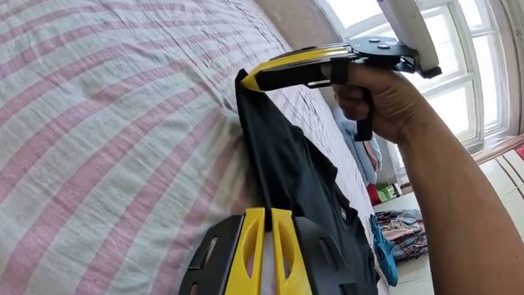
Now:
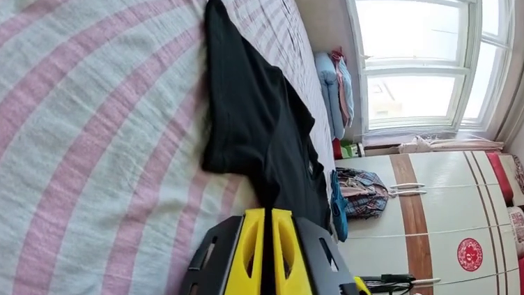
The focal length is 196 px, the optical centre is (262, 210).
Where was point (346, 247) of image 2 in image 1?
[400, 292]
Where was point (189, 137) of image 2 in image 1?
[221, 190]
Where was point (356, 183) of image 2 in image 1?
[399, 223]
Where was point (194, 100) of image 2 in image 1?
[223, 163]
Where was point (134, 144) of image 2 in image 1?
[181, 194]
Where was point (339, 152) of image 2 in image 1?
[376, 196]
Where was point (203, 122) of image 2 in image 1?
[231, 179]
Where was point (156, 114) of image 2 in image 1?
[195, 174]
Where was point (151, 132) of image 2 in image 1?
[193, 186]
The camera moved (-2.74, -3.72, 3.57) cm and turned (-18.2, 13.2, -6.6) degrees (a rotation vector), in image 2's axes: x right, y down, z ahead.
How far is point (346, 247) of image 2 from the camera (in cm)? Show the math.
Match in image 1: (400, 292)
Lens distortion: too large to triangulate
Depth ≈ 246.8 cm
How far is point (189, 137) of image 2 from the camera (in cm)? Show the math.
Match in image 1: (221, 190)
Lens distortion: too large to triangulate
Depth ≈ 16.8 cm
